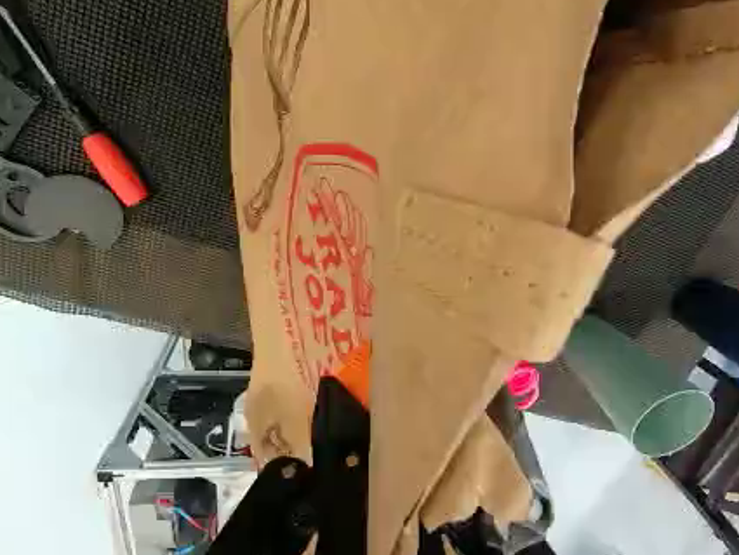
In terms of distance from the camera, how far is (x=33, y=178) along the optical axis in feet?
1.246

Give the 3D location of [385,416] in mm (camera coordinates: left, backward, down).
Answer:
(-4, -101, 34)

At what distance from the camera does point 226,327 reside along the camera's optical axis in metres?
0.476

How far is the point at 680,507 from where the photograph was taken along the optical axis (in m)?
1.903

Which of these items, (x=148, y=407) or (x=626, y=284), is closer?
(x=626, y=284)

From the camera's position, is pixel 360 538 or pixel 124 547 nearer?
pixel 360 538

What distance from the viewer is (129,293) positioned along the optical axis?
1.453 ft

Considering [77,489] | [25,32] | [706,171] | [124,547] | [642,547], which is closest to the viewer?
[25,32]

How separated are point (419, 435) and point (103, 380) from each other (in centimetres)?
138.2

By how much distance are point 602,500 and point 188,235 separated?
2104 millimetres

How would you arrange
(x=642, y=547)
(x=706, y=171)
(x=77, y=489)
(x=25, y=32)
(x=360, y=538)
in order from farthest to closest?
(x=642, y=547) → (x=77, y=489) → (x=706, y=171) → (x=25, y=32) → (x=360, y=538)

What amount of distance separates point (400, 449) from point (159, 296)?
1.391ft

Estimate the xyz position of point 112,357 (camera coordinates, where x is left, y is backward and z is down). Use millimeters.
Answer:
(725, -1173, 227)

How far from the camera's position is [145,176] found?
396 millimetres

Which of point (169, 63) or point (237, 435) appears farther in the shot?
point (237, 435)

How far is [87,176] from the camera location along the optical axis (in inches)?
15.12

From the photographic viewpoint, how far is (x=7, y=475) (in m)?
1.283

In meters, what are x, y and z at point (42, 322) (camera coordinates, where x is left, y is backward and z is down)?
(0.865, -1.103, 0.121)

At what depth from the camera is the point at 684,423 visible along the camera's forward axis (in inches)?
16.72

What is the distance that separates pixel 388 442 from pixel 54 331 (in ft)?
4.366

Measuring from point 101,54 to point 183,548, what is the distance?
0.912 m

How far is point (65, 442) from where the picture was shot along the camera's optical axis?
1264mm

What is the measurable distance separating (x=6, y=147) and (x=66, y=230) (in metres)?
0.083
